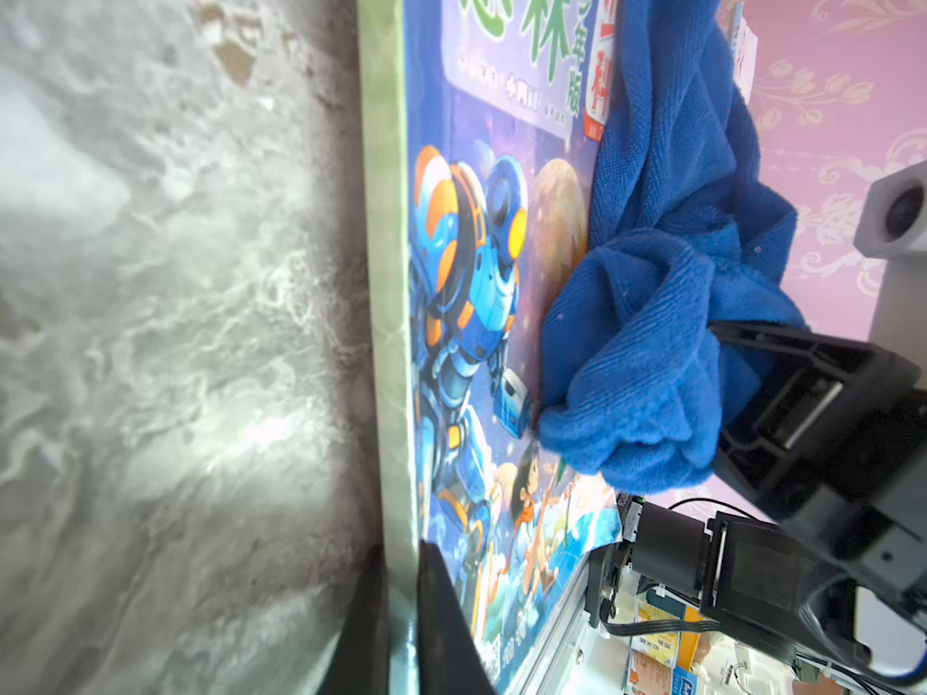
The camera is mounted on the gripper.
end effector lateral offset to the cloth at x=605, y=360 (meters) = right by 0.068
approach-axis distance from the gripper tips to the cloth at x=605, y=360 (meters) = 0.053
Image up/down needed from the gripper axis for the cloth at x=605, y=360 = up
